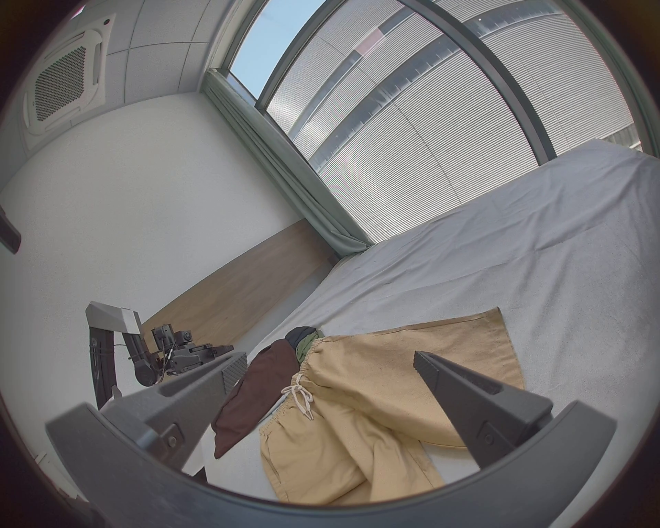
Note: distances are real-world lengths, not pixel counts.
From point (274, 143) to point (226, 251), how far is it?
897 millimetres

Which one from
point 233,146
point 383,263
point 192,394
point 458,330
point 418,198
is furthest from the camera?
point 233,146

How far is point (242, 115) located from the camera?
3.812ft

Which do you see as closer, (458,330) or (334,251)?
(458,330)

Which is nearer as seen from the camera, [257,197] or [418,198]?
[418,198]

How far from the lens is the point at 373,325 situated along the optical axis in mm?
479

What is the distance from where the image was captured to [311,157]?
129.4 cm

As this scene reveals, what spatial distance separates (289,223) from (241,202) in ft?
1.329

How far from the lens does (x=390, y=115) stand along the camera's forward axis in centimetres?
87.0

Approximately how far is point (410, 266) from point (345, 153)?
3.160 ft

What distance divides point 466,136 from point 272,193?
142.3cm

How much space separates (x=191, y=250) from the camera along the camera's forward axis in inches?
35.61

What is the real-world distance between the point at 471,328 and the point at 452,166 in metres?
1.021

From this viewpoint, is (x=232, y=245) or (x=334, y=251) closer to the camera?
(x=232, y=245)

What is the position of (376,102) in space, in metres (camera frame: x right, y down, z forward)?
(0.303, -1.024, 0.862)

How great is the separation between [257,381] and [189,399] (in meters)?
0.567

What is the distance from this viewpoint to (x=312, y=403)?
0.329 m

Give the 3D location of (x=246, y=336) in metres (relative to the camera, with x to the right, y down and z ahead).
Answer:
(-0.463, 0.402, 0.909)

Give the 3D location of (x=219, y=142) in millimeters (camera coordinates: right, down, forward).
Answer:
(-953, -1062, 1207)

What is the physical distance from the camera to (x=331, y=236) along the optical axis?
4.445ft

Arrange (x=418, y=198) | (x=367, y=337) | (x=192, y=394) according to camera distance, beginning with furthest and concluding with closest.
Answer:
(x=418, y=198) > (x=367, y=337) > (x=192, y=394)

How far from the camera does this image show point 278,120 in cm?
128.5

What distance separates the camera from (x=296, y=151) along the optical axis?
4.028 feet
